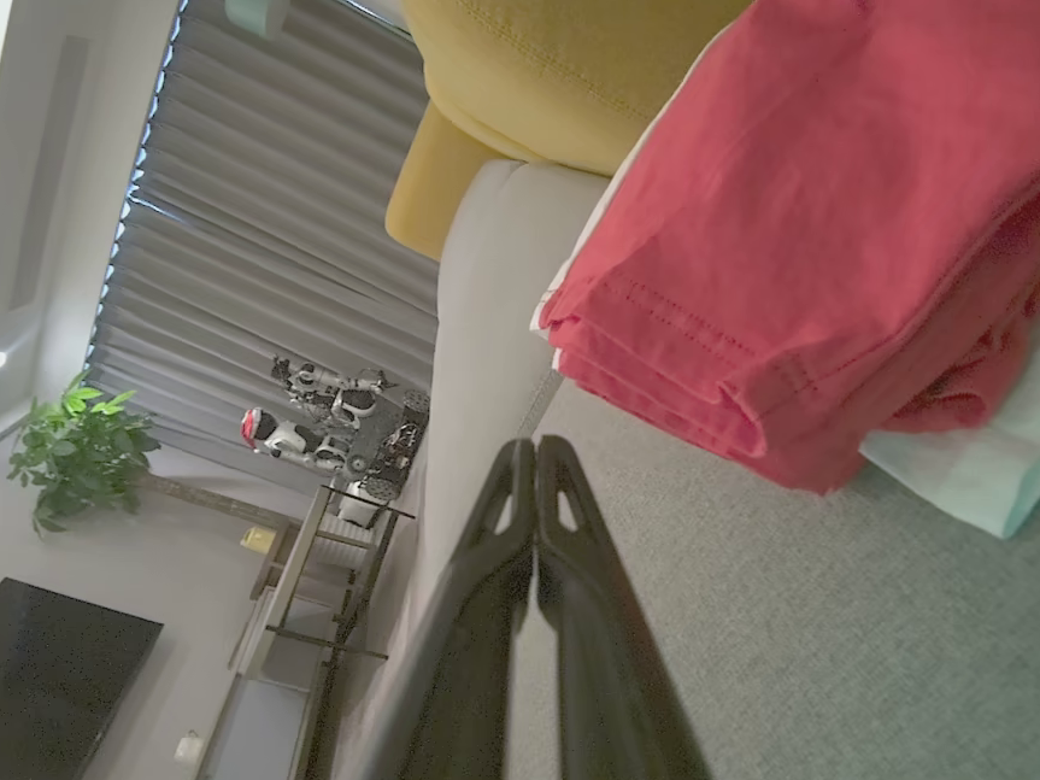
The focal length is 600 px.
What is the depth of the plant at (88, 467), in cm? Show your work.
True span ~ 64.2 cm
Opposite edges: (56, 400), (108, 508)
Apparent span = sqrt((108 - 56)**2 + (508 - 400)**2) = 120 px
Depth = focal length * true span / apparent span = 600 * 64.2 / 120 = 321.0 cm
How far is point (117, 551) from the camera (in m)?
3.078
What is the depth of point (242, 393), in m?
3.918
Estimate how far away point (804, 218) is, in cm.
15.2
